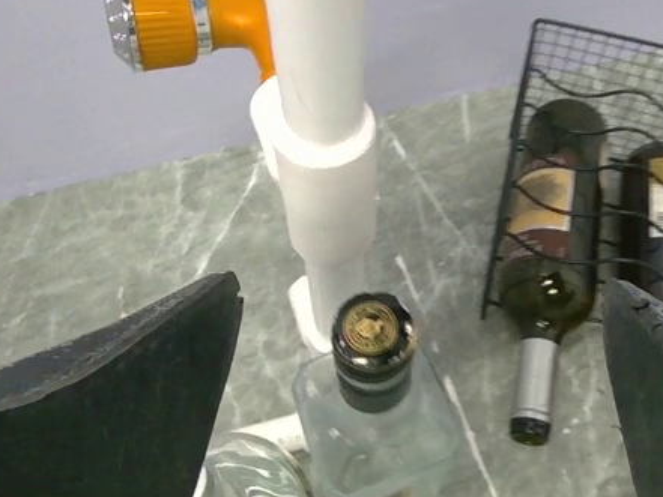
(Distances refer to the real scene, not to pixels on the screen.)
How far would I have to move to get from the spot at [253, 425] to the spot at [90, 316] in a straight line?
0.162 meters
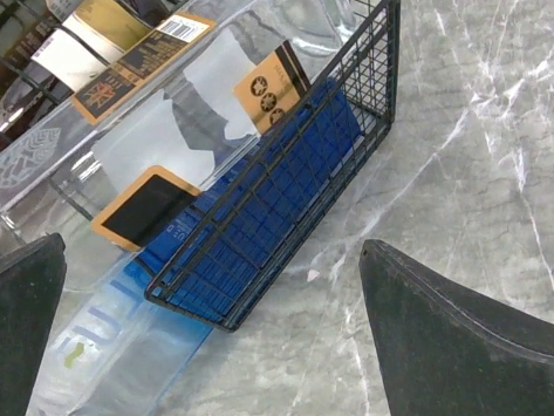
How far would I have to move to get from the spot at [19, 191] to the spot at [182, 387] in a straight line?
0.205 meters
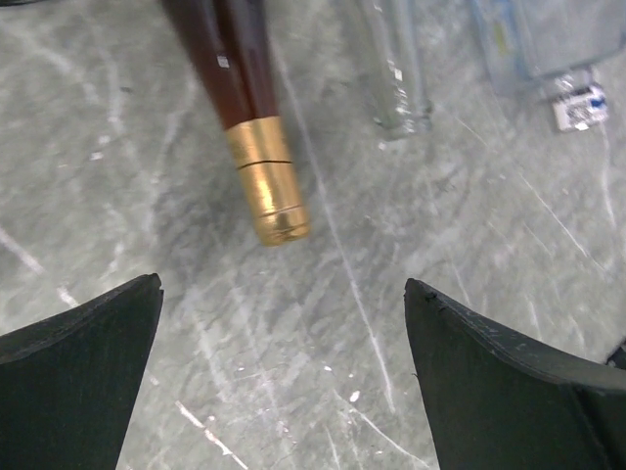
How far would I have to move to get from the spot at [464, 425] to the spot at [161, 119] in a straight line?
0.229 meters
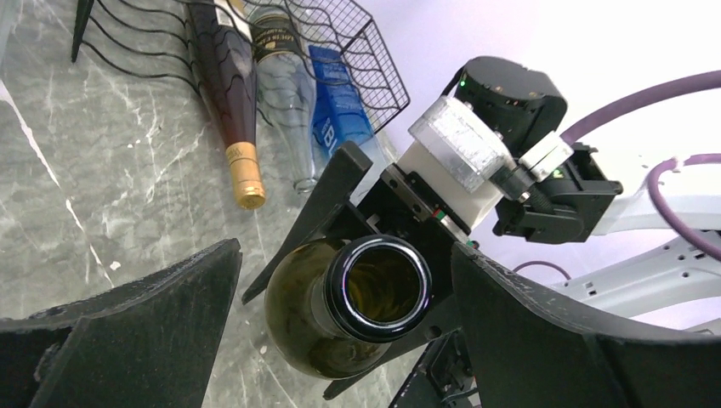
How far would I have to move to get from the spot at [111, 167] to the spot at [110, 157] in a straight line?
0.009 meters
